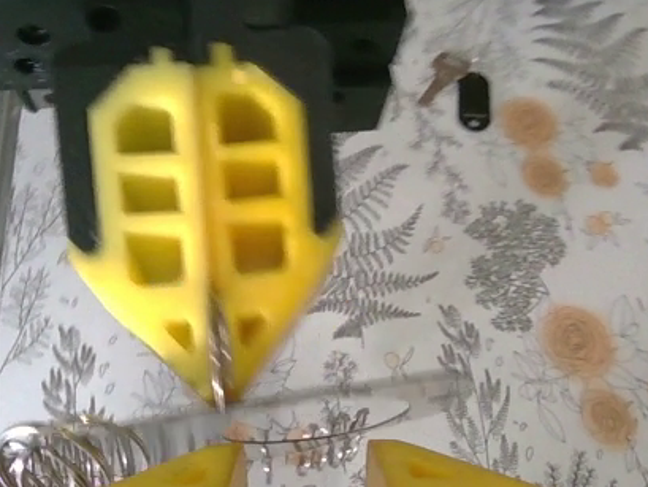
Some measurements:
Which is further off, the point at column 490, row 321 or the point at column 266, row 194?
The more distant is the point at column 490, row 321.
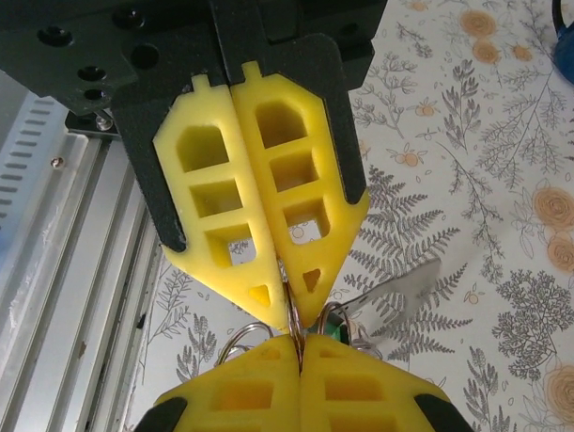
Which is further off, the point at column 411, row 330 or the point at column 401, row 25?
The more distant is the point at column 401, row 25.
